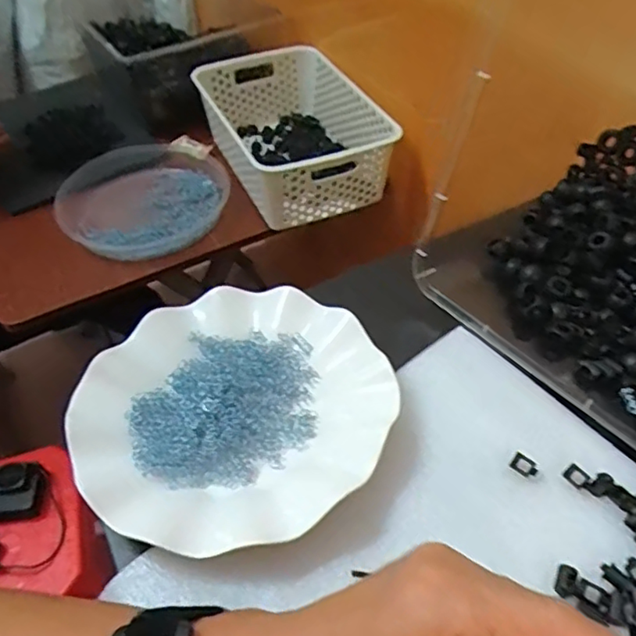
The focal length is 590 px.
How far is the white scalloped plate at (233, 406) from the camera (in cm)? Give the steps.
Opposite edges: (65, 413), (399, 413)
Physical size ≈ 19.9 cm
Size in pixels = 399 − 65 = 334 px
Distance from the camera = focal length × physical size ÷ size in pixels = 590 × 19.9 ÷ 334 = 35.2 cm
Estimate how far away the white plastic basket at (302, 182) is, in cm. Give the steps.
Opposite edges: (275, 49), (338, 215)
Physical size ≈ 26.1 cm
Size in pixels = √((338 − 275)² + (215 − 49)²) = 178 px
Distance from the camera = focal length × physical size ÷ size in pixels = 590 × 26.1 ÷ 178 = 86.5 cm
